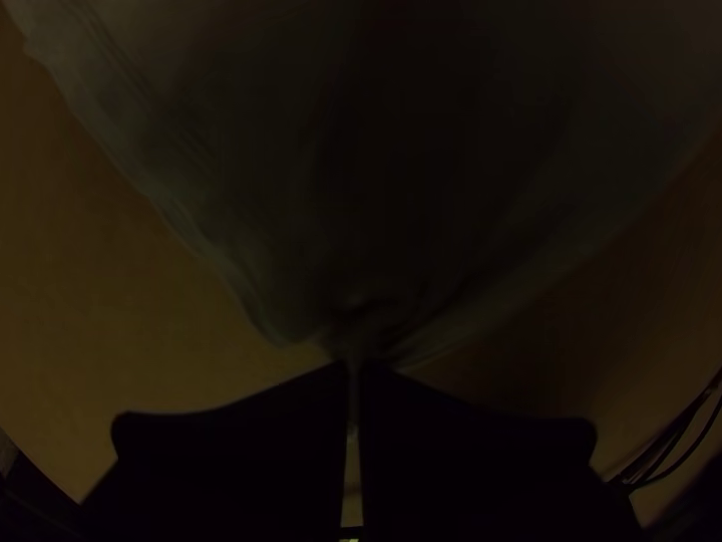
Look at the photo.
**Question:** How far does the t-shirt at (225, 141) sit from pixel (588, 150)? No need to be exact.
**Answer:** 0.11 m.

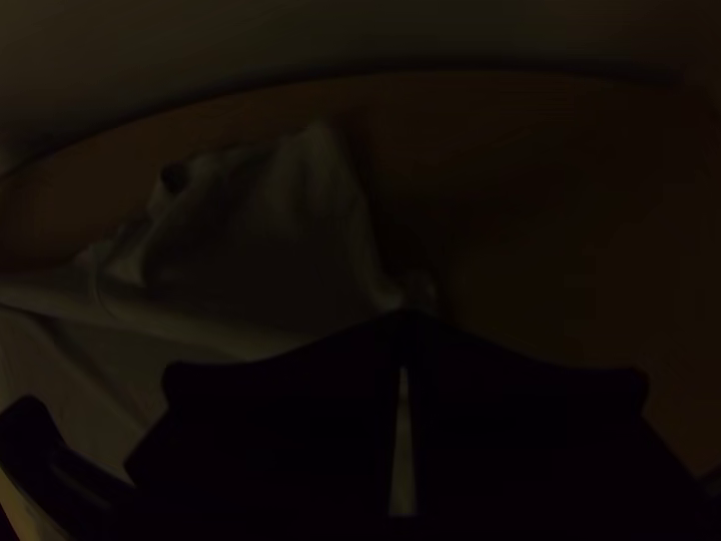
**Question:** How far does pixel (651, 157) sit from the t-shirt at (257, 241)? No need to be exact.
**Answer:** 0.27 m.

